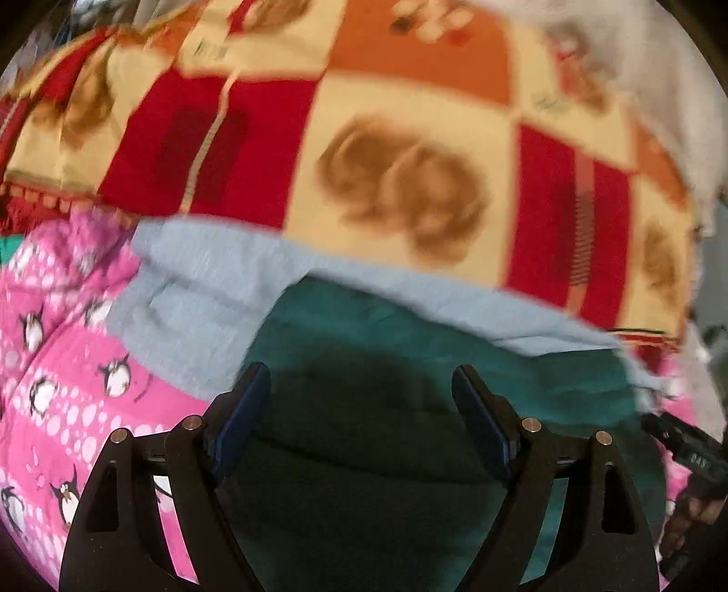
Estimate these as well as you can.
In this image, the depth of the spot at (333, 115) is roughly 0.284 metres.
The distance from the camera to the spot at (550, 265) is 0.306 metres.
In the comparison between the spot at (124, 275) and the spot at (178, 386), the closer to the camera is the spot at (178, 386).
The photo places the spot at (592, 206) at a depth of 0.290 metres.
